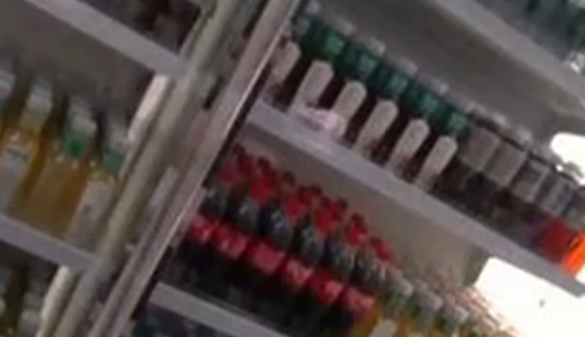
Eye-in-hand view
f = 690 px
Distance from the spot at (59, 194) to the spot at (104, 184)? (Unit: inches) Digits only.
3.0

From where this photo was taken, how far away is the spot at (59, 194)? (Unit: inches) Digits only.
43.5

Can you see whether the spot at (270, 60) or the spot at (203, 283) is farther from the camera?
spot at (203, 283)

